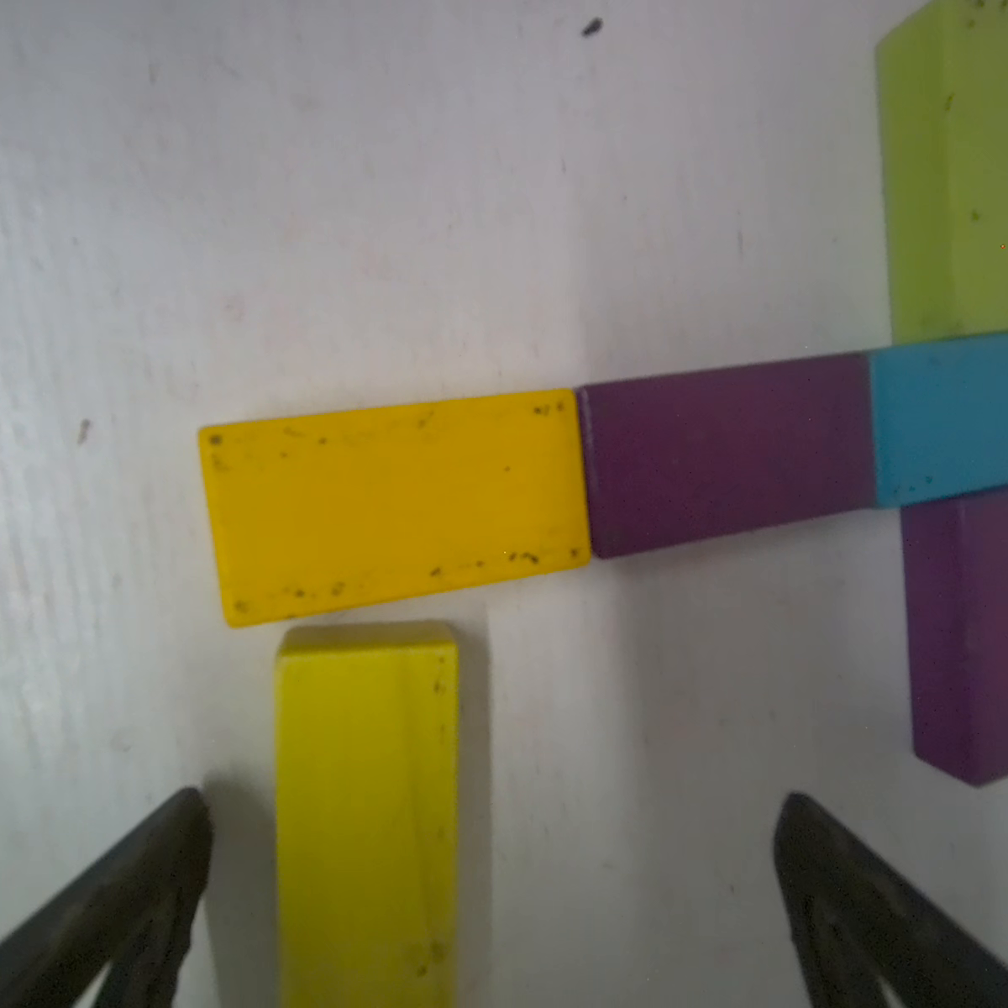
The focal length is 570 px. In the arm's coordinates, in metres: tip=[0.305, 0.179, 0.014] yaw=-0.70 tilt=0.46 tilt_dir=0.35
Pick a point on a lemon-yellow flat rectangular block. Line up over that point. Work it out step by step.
Lemon-yellow flat rectangular block: at (367, 813)
Spot straight below the gripper: (464, 783)
Offset right in the picture ≈ -0.019 m
Offset up in the picture ≈ 0.005 m, ignoring height (the point only appears below the landing spot because of the viewpoint)
Picture right, in the arm's axes = (cos(yaw), sin(yaw)) = (cos(-0.70), sin(-0.70)) = (0.765, -0.644)
Picture up, in the arm's axes = (-sin(yaw), cos(yaw)) = (0.644, 0.765)
Move = offset right × picture right + offset up × picture up = -0.019 × (0.765, -0.644) + 0.005 × (0.644, 0.765) = (-0.011, 0.016) m
Target = tip + move = (0.305, 0.179) + (-0.011, 0.016) = (0.294, 0.195) m
Length of the move = √((-0.011)² + 0.016²) = 0.019 m
Lined up already (within 0.02 m)? 0.019 < 0.02, so yes
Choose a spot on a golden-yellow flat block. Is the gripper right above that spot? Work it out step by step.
Golden-yellow flat block: at (393, 506)
Spot straight below the gripper: (464, 783)
Offset right in the picture ≈ -0.015 m
Offset up in the picture ≈ 0.050 m
Picture right, in the arm's axes = (cos(yaw), sin(yaw)) = (cos(-0.70), sin(-0.70)) = (0.765, -0.644)
Picture up, in the arm's axes = (-sin(yaw), cos(yaw)) = (0.644, 0.765)
Move = offset right × picture right + offset up × picture up = -0.015 × (0.765, -0.644) + 0.050 × (0.644, 0.765) = (0.021, 0.048) m
Target = tip + move = (0.305, 0.179) + (0.021, 0.048) = (0.326, 0.227) m
Length of the move = √(0.021² + 0.048²) = 0.052 m
Lined up (within 0.02 m)? 0.052 ≥ 0.02, so no
